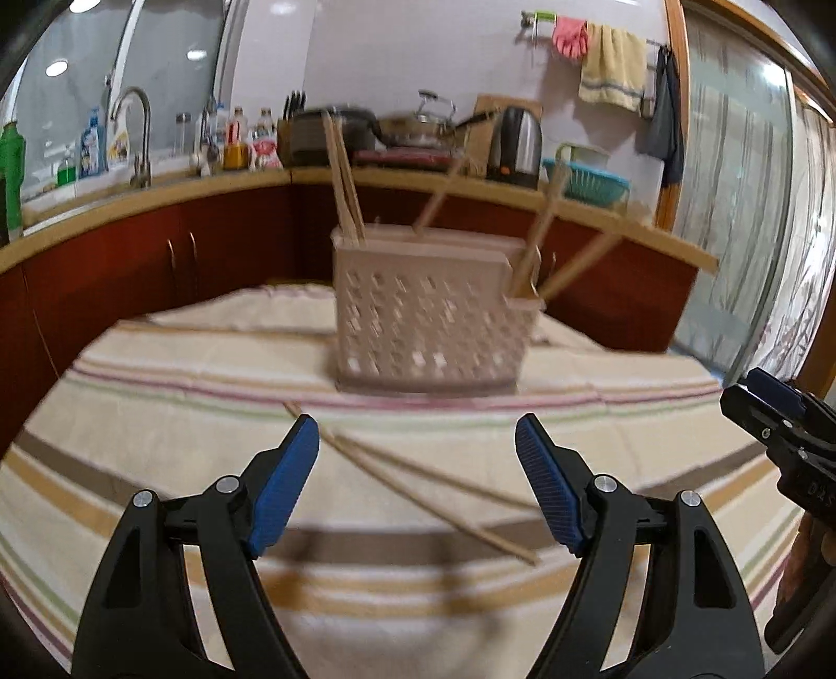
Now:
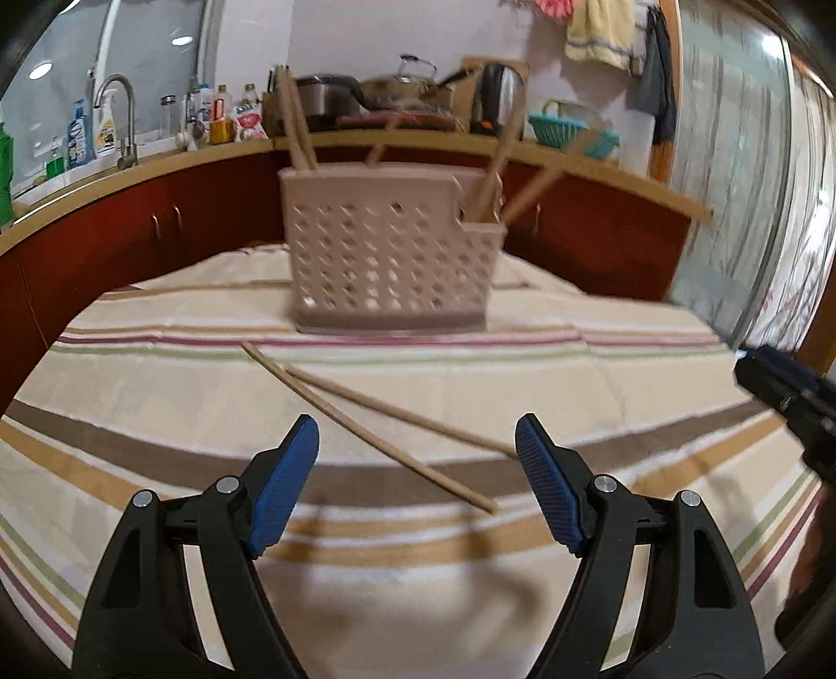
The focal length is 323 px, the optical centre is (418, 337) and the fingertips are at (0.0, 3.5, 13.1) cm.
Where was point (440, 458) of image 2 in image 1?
[489, 520]
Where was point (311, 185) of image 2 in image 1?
[366, 256]
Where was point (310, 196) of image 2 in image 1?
[363, 265]
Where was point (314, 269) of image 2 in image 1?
[362, 335]
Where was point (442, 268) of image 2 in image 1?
[485, 340]
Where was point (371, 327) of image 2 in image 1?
[411, 390]
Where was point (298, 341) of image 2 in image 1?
[341, 403]
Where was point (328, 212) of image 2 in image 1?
[381, 282]
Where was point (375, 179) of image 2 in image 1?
[430, 257]
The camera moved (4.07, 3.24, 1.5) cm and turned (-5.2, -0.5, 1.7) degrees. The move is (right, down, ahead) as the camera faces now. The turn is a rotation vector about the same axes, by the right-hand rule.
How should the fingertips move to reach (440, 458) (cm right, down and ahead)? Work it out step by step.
In image 1: (489, 520)
Lens distortion: too large to triangulate
Estimated depth ≈ 19.1 cm
Right of the camera ≈ 1.4 cm
Down from the camera ≈ 7.6 cm
From the fingertips = (right, down, depth) - fingertips = (1.4, 7.6, 19.1) - (0.0, 3.5, 13.1) = (1.4, 4.1, 6.0) cm
Between the fingers? no
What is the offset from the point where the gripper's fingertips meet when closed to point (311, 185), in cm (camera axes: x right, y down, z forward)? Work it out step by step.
In image 1: (366, 256)
Lens distortion: too large to triangulate
Estimated depth ≈ 20.9 cm
Right of the camera ≈ -7.9 cm
Down from the camera ≈ -11.2 cm
From the fingertips = (right, down, depth) - fingertips = (-7.9, -11.2, 20.9) - (0.0, 3.5, 13.1) = (-7.9, -14.7, 7.8) cm
Between the fingers? no
